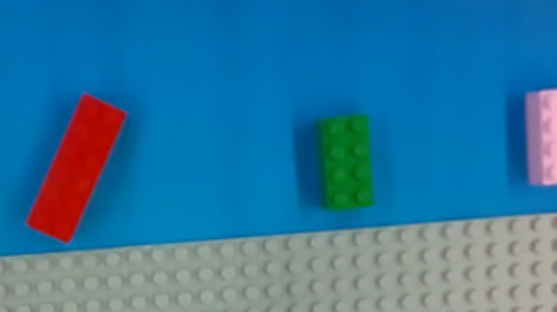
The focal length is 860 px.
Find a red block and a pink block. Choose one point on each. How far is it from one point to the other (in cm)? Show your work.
Red block: at (90, 136), depth ≈ 28.6 cm
Pink block: at (556, 104), depth ≈ 29.8 cm
Gap in the image plane ≈ 15.9 cm
Depth gap = 29.8 − 28.6 = 1.2 cm
Distance = √(gap in the image plane² + depth gap²) = √(15.9² + 1.2²) = 15.9 cm
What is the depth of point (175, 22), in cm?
29.3
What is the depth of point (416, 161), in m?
0.305
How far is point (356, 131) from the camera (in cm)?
29.4
